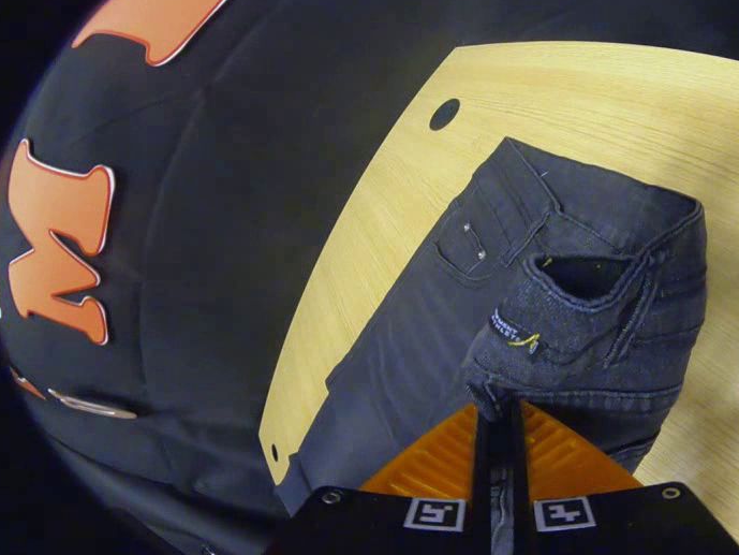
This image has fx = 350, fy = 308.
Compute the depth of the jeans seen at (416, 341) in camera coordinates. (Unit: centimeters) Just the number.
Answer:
30.0
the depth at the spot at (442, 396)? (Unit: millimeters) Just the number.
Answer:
249
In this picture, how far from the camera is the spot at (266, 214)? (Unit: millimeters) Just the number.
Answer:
556
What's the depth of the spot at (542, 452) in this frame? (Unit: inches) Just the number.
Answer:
3.3
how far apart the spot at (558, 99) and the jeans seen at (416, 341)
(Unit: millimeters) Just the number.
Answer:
285
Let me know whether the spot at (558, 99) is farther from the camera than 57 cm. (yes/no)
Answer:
No.
